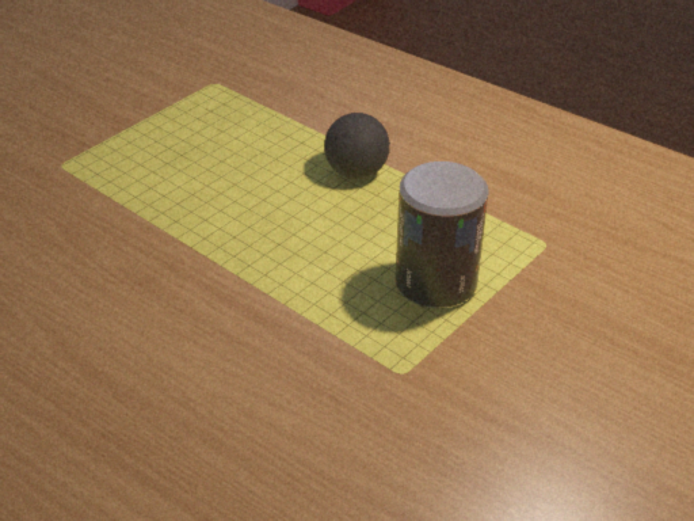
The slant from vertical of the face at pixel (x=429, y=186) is 90°.
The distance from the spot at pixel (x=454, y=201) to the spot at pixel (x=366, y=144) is 190 millimetres.
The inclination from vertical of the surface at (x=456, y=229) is 0°.
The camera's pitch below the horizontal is 40°.
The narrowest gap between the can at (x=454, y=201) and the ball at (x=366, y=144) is 114 millimetres.
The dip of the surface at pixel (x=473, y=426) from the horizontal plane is 0°.
